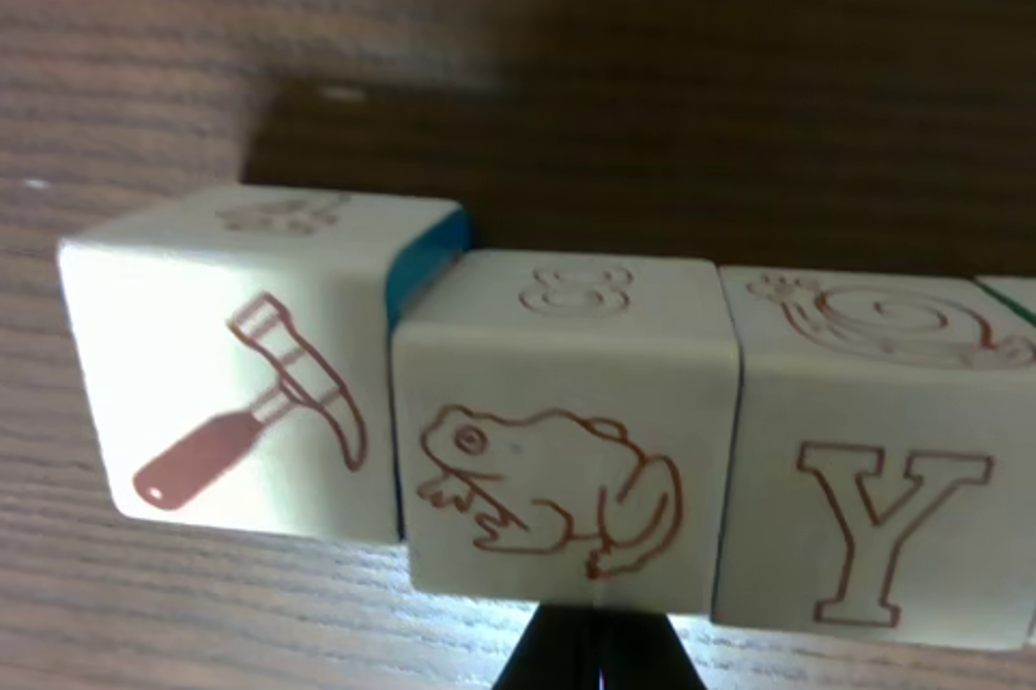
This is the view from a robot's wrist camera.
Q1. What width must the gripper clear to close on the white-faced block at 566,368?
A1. 2.9cm.

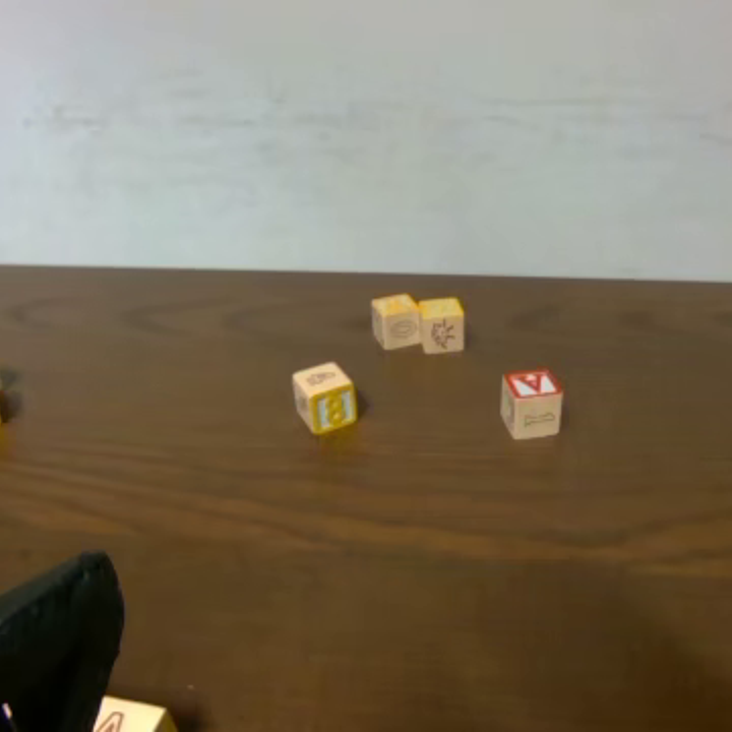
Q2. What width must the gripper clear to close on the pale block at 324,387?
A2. 3.5cm.

